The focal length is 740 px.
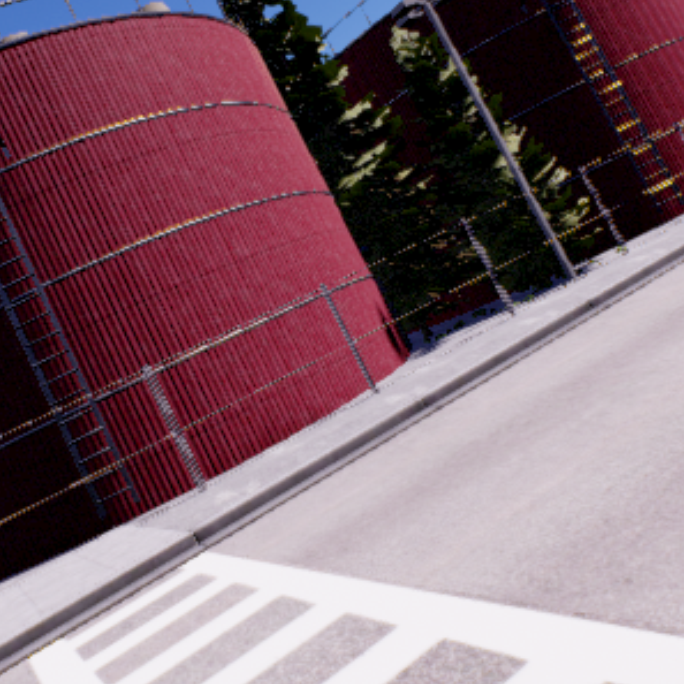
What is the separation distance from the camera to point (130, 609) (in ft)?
32.8

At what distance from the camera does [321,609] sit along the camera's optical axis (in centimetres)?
700

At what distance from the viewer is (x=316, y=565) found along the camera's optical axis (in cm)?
831

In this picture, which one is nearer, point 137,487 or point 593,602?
point 593,602

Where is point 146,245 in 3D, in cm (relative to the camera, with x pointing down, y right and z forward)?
(-248, -503, 1807)

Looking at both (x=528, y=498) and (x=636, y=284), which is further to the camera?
(x=636, y=284)

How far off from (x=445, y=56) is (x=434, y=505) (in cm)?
2197

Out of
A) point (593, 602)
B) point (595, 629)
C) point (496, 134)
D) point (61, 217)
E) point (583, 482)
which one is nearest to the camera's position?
point (595, 629)

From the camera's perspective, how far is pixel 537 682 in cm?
452

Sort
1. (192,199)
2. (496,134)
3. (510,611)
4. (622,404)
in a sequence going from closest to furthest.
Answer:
1. (510,611)
2. (622,404)
3. (192,199)
4. (496,134)

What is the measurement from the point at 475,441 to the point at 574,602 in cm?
534

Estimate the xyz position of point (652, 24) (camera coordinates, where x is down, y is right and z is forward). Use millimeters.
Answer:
(-12382, 11730, 29848)

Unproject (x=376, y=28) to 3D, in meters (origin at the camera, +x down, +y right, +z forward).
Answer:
(-12.89, 1.27, 29.93)

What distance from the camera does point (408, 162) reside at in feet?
102

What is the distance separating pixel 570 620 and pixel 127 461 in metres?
14.1

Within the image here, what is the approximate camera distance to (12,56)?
17.4 m

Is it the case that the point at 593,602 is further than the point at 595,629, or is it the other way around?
the point at 593,602

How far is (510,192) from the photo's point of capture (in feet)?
81.6

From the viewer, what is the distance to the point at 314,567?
826cm

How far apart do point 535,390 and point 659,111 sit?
70.9 ft

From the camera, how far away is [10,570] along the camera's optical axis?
17.7m

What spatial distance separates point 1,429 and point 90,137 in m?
7.72

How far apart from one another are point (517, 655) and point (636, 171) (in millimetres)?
26905
